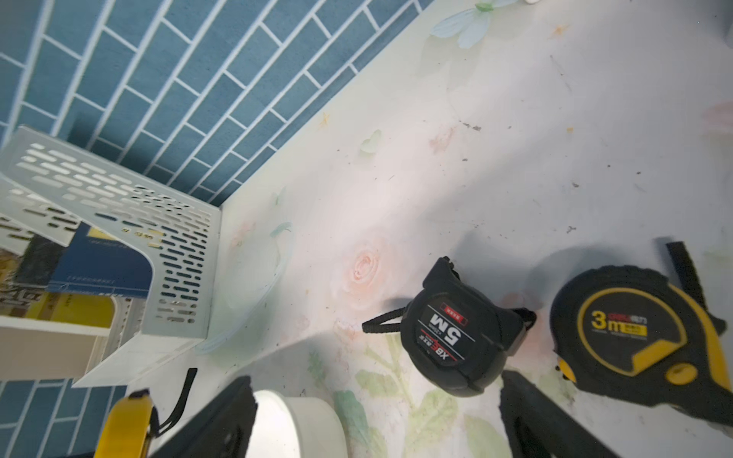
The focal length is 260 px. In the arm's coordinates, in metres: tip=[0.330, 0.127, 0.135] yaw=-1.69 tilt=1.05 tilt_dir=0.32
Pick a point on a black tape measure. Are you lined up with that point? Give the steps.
Black tape measure: pixel (459, 334)
Where the gripper would land, going straight down: (452, 380)
Offset right in the image ~ 0.006 m
Offset up in the image ~ 0.024 m
Image right, in the arm's axes = (cos(yaw), sin(yaw)) = (cos(-1.69), sin(-1.69)) = (-0.119, -0.993)
Image up, in the arm's axes = (-sin(yaw), cos(yaw)) = (0.993, -0.119)
Move = offset right * image right + offset up * image up = 0.006 * (-0.119, -0.993) + 0.024 * (0.993, -0.119) = (0.023, -0.009) m
Goal = tip + move = (0.330, 0.127) + (0.023, -0.009) = (0.353, 0.118) m
Distance to move = sqrt(0.023**2 + (-0.009)**2) = 0.025 m
Lined up (within 0.02 m)? 0.025 >= 0.02, so no
